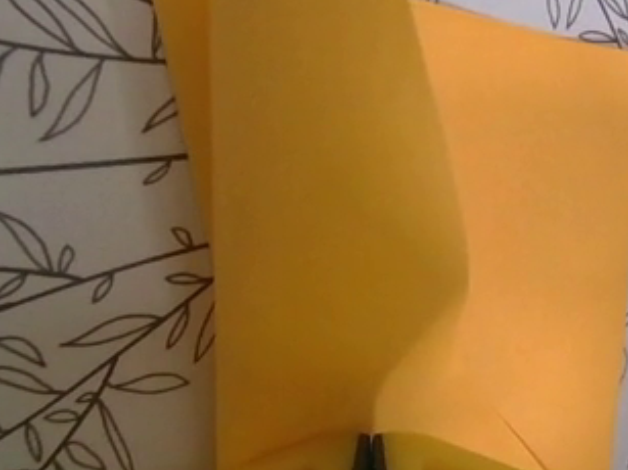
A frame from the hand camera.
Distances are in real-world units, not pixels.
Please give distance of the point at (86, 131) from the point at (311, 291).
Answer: 27 millimetres
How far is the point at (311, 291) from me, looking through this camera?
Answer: 82 millimetres
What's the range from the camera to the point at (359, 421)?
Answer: 89 millimetres
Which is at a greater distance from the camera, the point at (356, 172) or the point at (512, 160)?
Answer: the point at (512, 160)
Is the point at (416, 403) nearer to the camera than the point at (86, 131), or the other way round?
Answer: the point at (86, 131)
